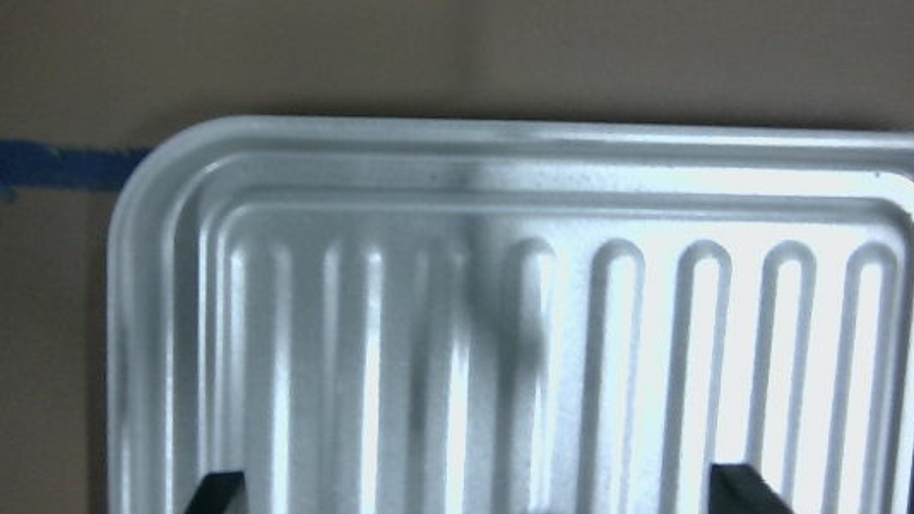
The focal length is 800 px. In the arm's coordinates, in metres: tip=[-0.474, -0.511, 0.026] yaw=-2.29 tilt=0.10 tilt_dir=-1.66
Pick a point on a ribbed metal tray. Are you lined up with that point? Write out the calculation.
Ribbed metal tray: at (451, 334)
Where the gripper would land: (456, 444)
Gap right in the image ≈ -0.001 m
Gap up in the image ≈ 0.026 m
Image right, in the arm's axes = (cos(yaw), sin(yaw)) = (cos(-2.29), sin(-2.29)) = (-0.659, -0.752)
Image up, in the arm's axes = (-sin(yaw), cos(yaw)) = (0.752, -0.659)
Move = gap right × image right + gap up × image up = -0.001 × (-0.659, -0.752) + 0.026 × (0.752, -0.659) = (0.020, -0.016) m
Target = tip + move = (-0.474, -0.511) + (0.020, -0.016) = (-0.454, -0.527) m
Length of the move = √(0.020² + (-0.016)²) = 0.026 m
Lined up (within 0.02 m)? 0.026 ≥ 0.02, so no
